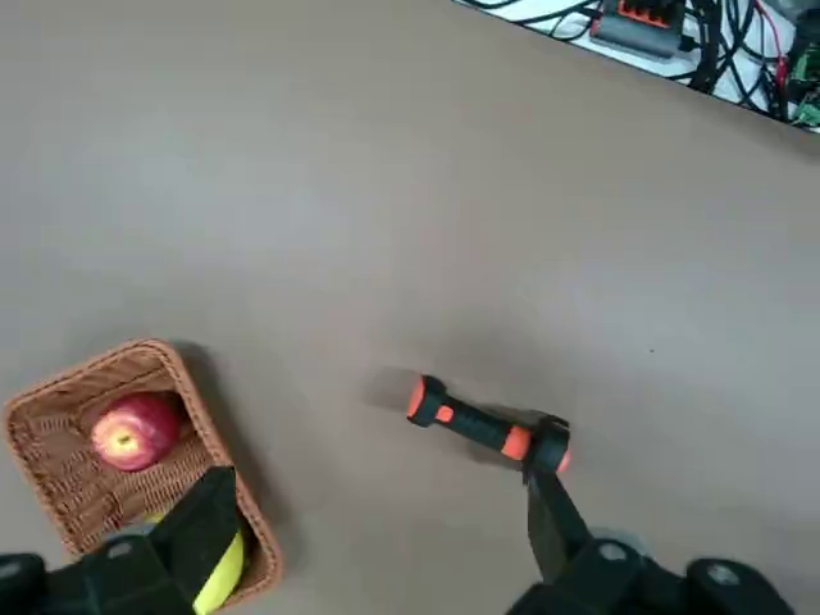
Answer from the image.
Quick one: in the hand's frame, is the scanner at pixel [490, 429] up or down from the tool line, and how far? 0.110 m down
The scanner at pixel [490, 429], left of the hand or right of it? right
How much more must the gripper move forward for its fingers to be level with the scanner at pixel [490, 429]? 0.340 m
